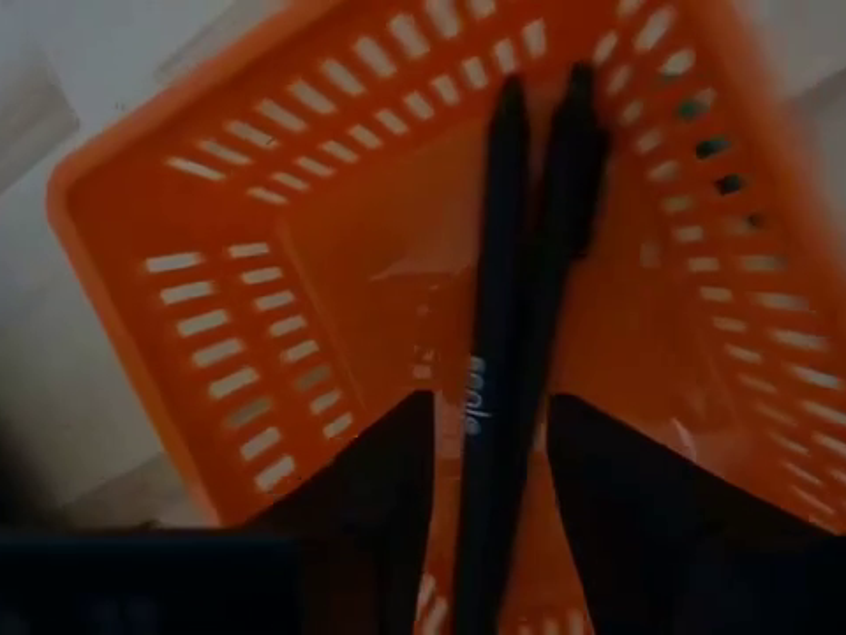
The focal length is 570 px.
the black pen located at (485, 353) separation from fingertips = 0.028 meters.
